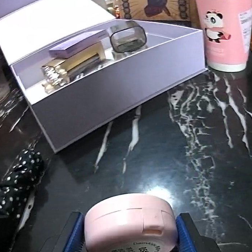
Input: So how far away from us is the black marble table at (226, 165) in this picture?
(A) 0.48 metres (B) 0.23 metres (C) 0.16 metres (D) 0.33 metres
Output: C
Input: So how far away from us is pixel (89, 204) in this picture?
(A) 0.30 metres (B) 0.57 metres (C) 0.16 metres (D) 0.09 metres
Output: C
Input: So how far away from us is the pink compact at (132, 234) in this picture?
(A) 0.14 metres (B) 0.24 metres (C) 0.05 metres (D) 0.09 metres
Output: D
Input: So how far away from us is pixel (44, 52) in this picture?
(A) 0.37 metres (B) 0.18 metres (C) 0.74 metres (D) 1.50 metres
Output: A
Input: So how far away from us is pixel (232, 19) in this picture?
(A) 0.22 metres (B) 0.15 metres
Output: A
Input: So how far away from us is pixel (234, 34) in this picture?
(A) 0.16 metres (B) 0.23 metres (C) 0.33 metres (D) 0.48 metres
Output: B
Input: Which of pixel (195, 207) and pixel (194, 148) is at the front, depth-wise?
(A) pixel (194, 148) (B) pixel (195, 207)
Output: B
